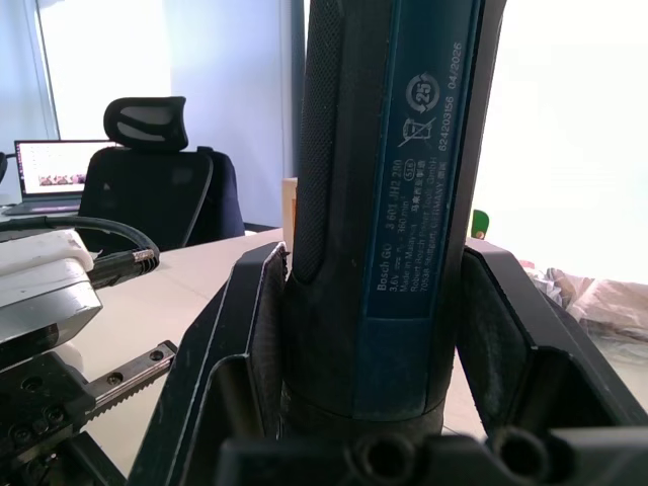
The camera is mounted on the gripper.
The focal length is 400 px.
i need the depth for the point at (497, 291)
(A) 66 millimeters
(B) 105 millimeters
A
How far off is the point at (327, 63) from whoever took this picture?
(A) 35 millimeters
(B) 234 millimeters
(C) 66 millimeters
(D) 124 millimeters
C
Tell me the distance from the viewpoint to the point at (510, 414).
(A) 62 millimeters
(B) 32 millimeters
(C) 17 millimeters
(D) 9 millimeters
A
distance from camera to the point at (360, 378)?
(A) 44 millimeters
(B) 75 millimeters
B
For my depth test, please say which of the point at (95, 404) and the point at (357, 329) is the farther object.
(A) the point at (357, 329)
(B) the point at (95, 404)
B
